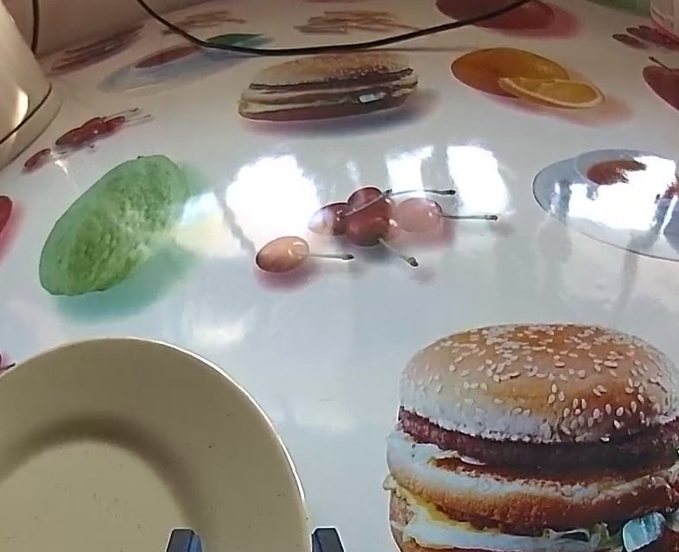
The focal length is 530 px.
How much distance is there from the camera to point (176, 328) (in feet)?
0.58

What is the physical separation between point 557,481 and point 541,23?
303 millimetres

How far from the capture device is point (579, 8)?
1.098 feet

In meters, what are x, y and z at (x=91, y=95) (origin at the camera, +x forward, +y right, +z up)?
(0.342, -0.170, 0.141)

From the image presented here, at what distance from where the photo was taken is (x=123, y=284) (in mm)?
197

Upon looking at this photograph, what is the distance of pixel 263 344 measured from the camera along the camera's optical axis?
0.17 m

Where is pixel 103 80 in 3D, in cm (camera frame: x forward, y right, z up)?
(35.7, -16.7, 15.7)

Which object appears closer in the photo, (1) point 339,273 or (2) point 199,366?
(2) point 199,366

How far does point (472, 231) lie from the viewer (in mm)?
187

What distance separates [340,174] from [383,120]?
0.146 ft

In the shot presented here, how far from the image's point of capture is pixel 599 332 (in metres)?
0.15

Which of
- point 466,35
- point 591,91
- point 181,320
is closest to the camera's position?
point 181,320

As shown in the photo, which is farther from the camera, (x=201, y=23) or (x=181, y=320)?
(x=201, y=23)

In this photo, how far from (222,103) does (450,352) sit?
0.20 meters

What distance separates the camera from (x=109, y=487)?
0.13 metres

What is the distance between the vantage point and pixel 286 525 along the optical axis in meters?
0.10

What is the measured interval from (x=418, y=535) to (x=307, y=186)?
0.469ft

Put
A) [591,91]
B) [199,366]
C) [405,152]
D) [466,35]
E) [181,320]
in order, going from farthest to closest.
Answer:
[466,35] > [591,91] > [405,152] > [181,320] > [199,366]

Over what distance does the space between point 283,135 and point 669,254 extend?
173mm

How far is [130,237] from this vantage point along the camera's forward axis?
21.5 cm

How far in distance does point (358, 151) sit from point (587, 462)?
0.15 m

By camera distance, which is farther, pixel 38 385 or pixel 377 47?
pixel 377 47

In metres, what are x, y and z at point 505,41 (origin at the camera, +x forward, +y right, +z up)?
(0.294, 0.104, 0.147)
